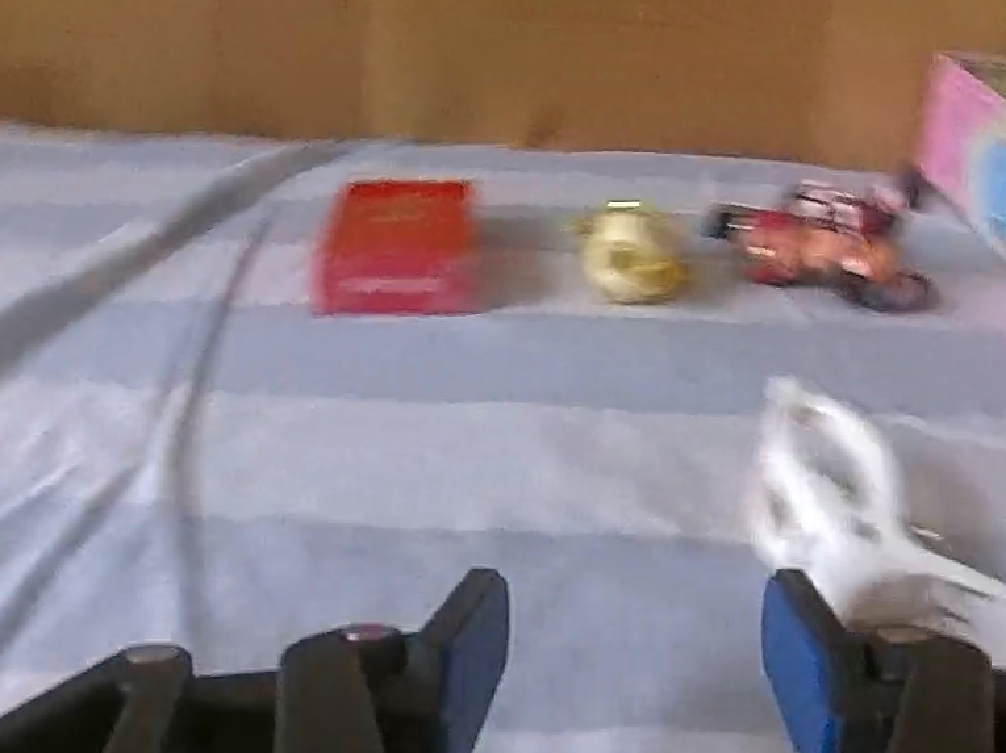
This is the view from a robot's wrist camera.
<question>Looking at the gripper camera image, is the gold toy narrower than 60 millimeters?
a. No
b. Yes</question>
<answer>b. Yes</answer>
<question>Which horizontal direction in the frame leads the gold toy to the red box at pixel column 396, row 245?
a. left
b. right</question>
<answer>a. left</answer>
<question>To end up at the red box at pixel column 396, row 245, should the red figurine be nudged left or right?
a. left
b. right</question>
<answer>a. left</answer>
